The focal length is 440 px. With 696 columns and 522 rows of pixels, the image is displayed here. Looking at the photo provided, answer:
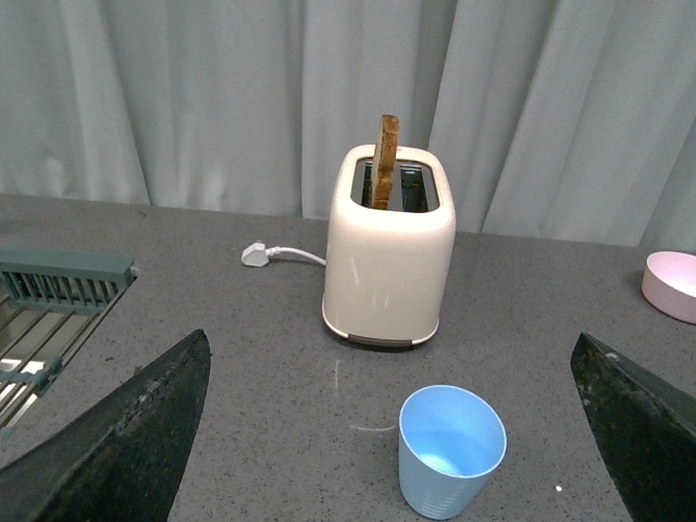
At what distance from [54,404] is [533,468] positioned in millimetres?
448

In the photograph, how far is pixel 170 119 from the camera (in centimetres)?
68.6

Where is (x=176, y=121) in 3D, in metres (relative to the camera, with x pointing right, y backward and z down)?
(-0.271, -0.686, -0.232)

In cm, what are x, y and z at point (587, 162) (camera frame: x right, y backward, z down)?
(36.3, -65.1, -15.8)

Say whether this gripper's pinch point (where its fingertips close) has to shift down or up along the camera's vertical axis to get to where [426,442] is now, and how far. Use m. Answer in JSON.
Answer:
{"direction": "down", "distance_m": 0.131}

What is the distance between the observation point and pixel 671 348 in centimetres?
51.8

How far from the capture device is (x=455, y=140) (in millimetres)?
650

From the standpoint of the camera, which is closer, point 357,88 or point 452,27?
point 452,27

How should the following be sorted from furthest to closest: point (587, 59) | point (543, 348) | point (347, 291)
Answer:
point (587, 59) > point (543, 348) > point (347, 291)

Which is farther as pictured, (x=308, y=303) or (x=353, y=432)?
(x=308, y=303)

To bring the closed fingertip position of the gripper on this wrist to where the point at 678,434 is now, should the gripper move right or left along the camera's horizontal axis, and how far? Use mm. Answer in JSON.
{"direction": "right", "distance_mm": 44}

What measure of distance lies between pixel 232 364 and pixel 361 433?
0.156 meters

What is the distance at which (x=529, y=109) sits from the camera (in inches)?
23.56

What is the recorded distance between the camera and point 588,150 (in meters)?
0.642

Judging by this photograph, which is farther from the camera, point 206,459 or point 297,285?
point 297,285

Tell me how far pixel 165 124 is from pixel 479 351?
582 millimetres

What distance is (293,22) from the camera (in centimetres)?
59.6

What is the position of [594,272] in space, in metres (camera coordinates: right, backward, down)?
(0.372, -0.650, 0.008)

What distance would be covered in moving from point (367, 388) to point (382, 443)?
0.205ft

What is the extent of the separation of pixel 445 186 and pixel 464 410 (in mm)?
244

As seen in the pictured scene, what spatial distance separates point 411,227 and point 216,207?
46.1cm

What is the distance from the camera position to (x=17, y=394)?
46.5cm

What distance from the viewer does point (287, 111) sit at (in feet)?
2.164

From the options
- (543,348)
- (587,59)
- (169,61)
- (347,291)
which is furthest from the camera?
(169,61)

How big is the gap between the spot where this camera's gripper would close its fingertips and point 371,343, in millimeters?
379

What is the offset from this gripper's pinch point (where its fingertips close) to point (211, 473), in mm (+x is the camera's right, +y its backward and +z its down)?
(-124, -257, 153)

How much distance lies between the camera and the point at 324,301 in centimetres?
49.7
